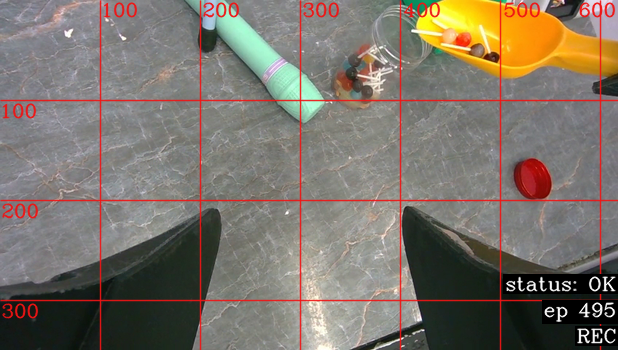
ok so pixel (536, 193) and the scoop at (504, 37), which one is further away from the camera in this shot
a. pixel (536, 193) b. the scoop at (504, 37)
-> a
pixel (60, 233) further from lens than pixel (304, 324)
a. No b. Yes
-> a
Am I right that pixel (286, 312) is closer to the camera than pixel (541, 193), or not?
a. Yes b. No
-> a
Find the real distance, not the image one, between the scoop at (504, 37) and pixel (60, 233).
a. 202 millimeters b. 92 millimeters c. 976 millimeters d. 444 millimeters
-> d
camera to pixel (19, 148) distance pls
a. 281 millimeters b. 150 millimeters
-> a
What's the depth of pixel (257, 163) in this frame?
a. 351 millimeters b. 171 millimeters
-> a
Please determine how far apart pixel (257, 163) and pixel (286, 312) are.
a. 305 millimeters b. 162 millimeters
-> b
